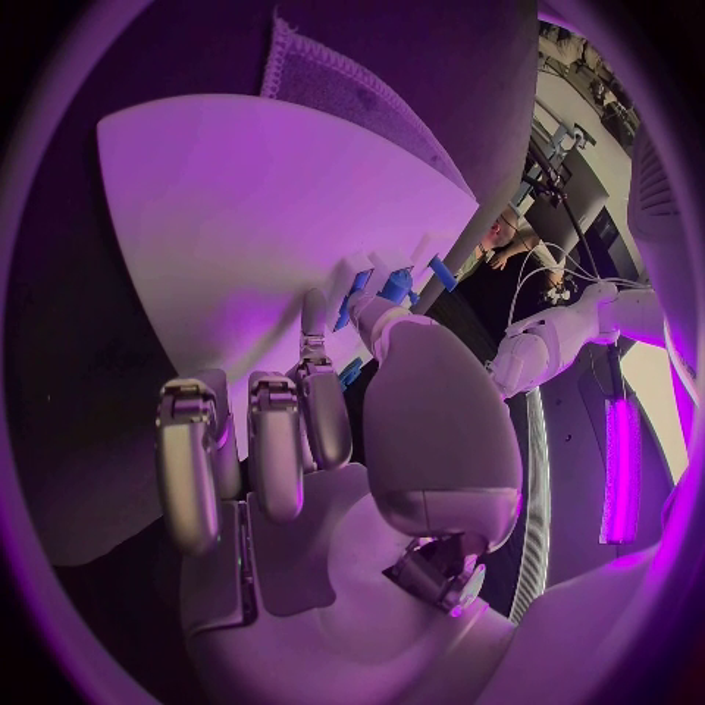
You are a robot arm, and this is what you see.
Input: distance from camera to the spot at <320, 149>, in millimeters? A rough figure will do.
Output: 61 millimetres
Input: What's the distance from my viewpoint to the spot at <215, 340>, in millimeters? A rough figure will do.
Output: 90 millimetres
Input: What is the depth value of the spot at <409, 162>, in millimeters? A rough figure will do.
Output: 96 millimetres
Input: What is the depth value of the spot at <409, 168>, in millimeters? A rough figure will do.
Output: 100 millimetres
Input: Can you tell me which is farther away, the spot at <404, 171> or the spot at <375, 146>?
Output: The spot at <404, 171>
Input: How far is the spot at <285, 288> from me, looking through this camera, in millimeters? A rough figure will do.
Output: 106 millimetres
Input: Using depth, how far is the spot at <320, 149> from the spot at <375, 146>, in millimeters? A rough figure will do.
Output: 32 millimetres
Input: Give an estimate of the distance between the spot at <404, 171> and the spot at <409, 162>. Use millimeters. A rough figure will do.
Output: 5 millimetres
